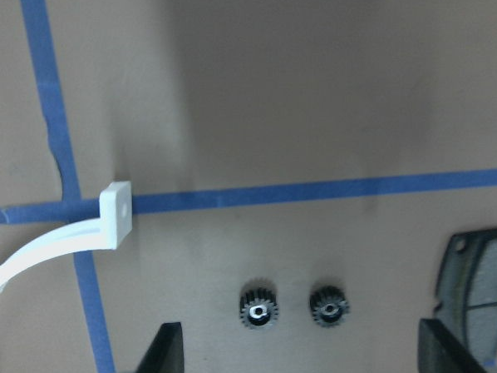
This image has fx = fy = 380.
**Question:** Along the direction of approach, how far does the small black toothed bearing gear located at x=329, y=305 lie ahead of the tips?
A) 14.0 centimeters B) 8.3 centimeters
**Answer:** B

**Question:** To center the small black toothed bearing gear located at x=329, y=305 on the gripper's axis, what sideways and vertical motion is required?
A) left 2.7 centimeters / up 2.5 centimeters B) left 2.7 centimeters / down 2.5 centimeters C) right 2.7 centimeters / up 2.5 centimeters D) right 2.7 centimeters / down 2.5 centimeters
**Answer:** D

